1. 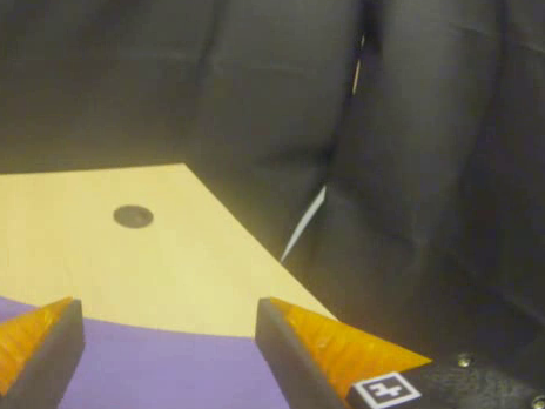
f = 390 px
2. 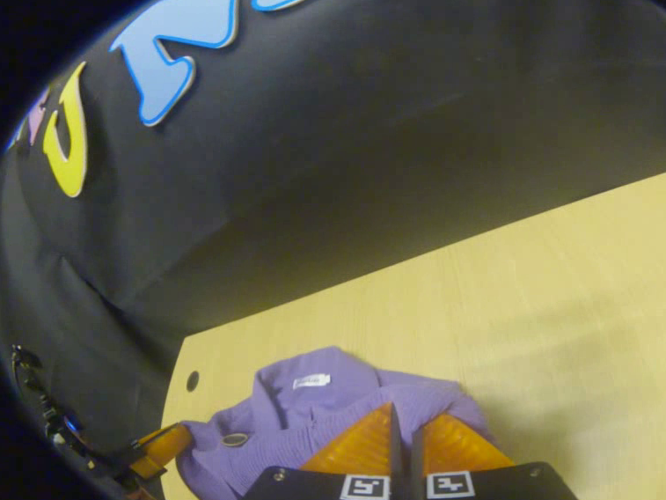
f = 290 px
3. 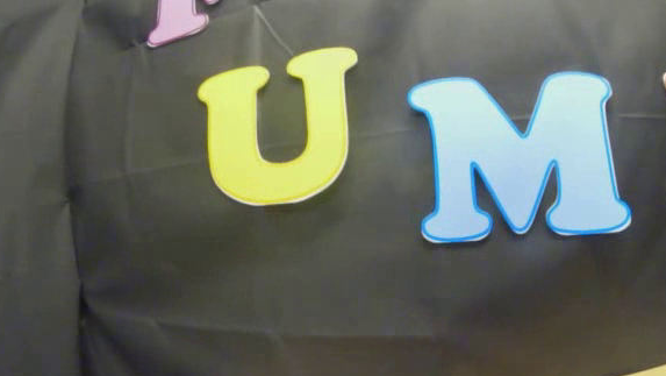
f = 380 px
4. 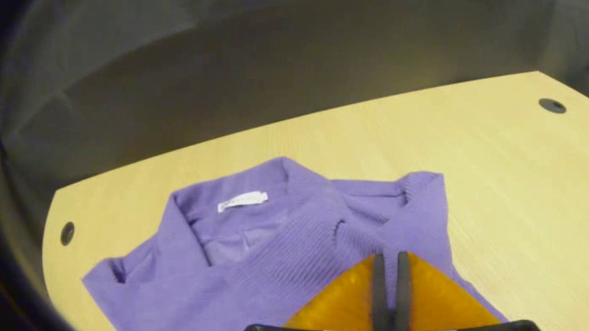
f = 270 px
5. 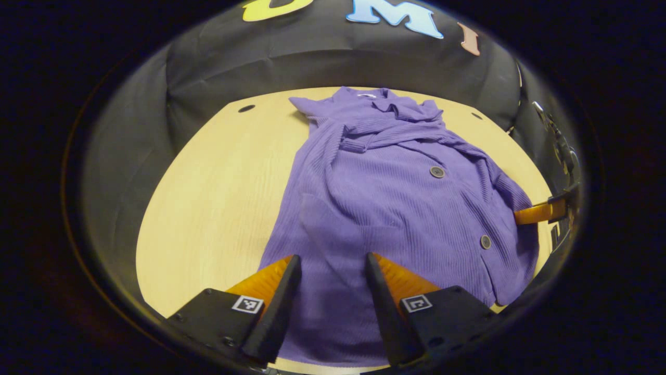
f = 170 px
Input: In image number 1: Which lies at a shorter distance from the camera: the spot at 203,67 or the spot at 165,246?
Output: the spot at 165,246
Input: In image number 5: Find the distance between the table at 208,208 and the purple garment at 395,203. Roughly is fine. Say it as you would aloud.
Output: twenty-six centimetres
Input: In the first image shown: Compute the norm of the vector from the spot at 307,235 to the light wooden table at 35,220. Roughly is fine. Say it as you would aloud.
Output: fifty centimetres
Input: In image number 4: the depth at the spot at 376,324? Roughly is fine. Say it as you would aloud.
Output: eight centimetres
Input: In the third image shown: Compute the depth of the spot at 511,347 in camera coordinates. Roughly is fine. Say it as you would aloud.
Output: fifty-eight centimetres
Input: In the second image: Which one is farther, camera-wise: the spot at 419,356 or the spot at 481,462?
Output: the spot at 419,356
